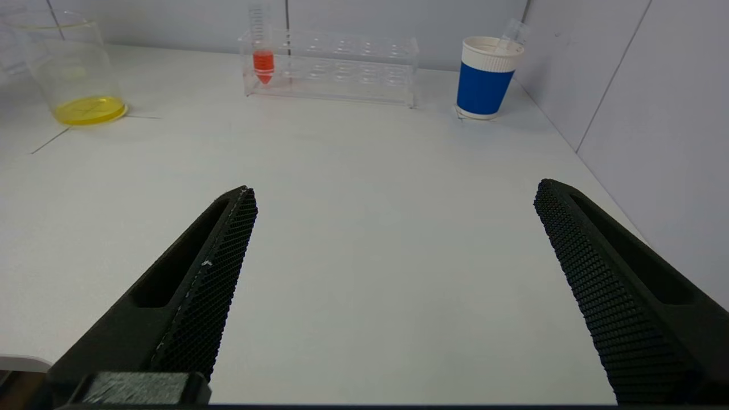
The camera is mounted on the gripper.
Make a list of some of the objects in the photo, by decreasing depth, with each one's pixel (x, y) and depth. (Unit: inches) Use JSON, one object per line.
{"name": "clear test tube rack", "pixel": [326, 65], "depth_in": 23.9}
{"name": "blue paper cup", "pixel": [487, 71], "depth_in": 18.1}
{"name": "clear plastic beaker", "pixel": [64, 52], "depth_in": 14.7}

